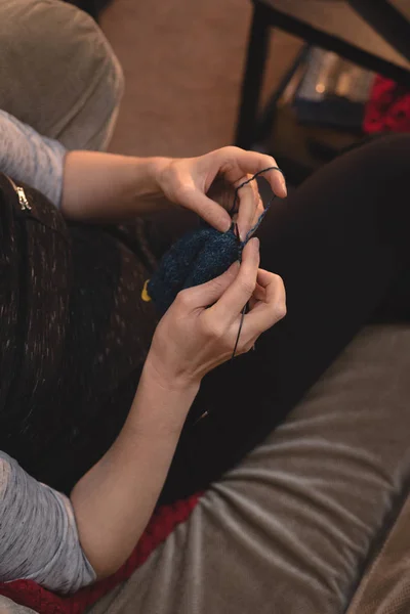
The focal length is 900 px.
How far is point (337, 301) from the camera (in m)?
0.98
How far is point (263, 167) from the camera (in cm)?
85.6
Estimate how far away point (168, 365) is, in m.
0.82
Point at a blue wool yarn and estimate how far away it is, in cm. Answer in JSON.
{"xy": [199, 257], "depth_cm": 83.1}
